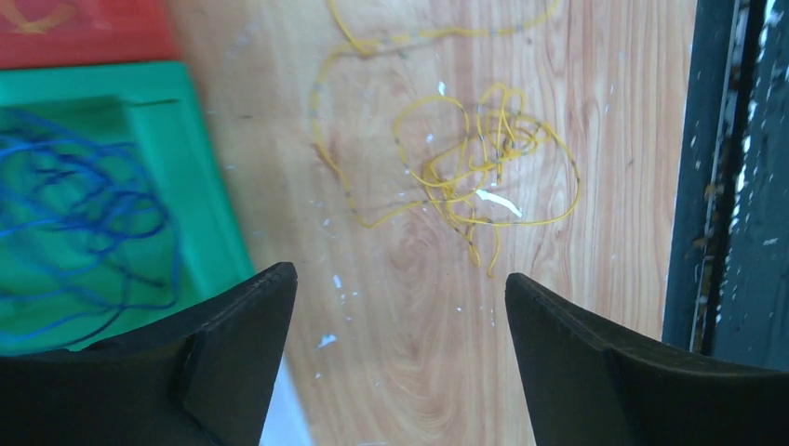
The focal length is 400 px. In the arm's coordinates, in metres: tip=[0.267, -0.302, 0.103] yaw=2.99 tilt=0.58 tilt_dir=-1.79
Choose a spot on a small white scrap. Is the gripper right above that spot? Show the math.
Small white scrap: pixel (483, 194)
Going straight down, the gripper lands at: (395, 216)
Error right in the picture ≈ 0.050 m
Error up in the picture ≈ 0.013 m
Picture right, in the arm's axes = (cos(yaw), sin(yaw)) = (cos(2.99), sin(2.99)) = (-0.989, 0.151)
Picture up, in the arm's axes = (-sin(yaw), cos(yaw)) = (-0.151, -0.989)
Move = error right × picture right + error up × picture up = 0.050 × (-0.989, 0.151) + 0.013 × (-0.151, -0.989) = (-0.051, -0.005) m
Target = tip + move = (0.267, -0.302) + (-0.051, -0.005) = (0.216, -0.307) m
Length of the move = √((-0.051)² + (-0.005)²) = 0.051 m
Lined up (within 0.02 m)? 0.051 ≥ 0.02, so no
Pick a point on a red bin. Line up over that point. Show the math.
Red bin: pixel (59, 32)
Going straight down, the gripper lands at: (395, 216)
Error right in the picture ≈ -0.119 m
Error up in the picture ≈ 0.083 m
Picture right, in the arm's axes = (cos(yaw), sin(yaw)) = (cos(2.99), sin(2.99)) = (-0.989, 0.151)
Picture up, in the arm's axes = (-sin(yaw), cos(yaw)) = (-0.151, -0.989)
Move = error right × picture right + error up × picture up = -0.119 × (-0.989, 0.151) + 0.083 × (-0.151, -0.989) = (0.105, -0.100) m
Target = tip + move = (0.267, -0.302) + (0.105, -0.100) = (0.372, -0.402) m
Length of the move = √(0.105² + (-0.100)²) = 0.145 m
Lined up to begin with (within 0.02 m)? 0.145 ≥ 0.02, so no
